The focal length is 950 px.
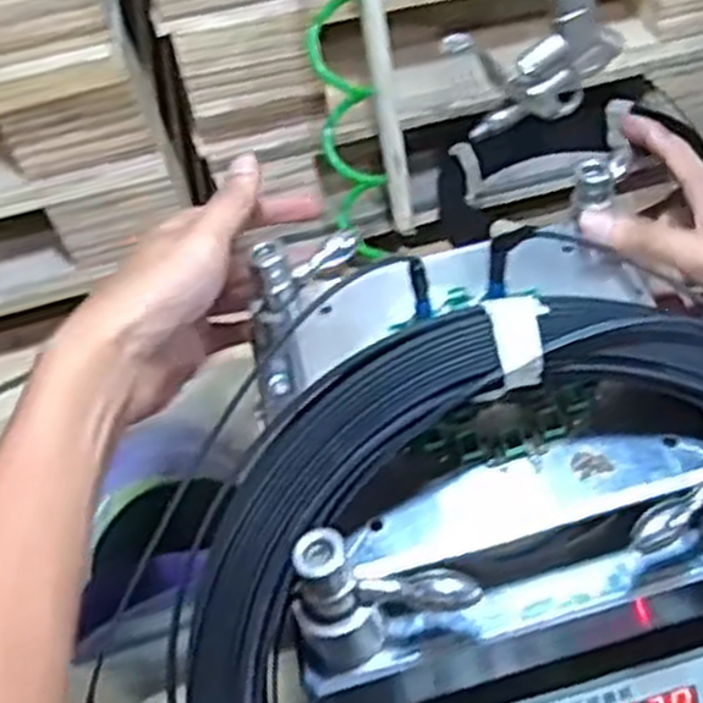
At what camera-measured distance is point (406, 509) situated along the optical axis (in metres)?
0.401

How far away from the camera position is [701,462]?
1.277 feet

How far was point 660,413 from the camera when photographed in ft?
1.324

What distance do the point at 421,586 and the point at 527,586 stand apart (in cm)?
5.7

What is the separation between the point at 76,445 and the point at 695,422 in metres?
0.254

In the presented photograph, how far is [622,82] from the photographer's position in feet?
3.106

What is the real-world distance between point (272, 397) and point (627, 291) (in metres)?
0.195

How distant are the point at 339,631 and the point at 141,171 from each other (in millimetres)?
648

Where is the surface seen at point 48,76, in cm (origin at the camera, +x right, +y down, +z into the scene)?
(-26.1, -24.2, 84.7)

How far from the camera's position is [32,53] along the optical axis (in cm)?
82.7

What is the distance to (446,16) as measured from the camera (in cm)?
99.5

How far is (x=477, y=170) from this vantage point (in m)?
0.964

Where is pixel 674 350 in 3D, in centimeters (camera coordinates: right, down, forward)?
(13.2, -0.1, 37.4)

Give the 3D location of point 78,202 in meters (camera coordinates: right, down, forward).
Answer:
(-0.262, -0.148, 0.955)

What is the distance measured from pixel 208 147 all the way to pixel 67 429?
0.570 meters

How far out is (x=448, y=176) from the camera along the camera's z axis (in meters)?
0.930

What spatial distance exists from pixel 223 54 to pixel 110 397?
513 mm

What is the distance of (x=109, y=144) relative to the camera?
35.81 inches
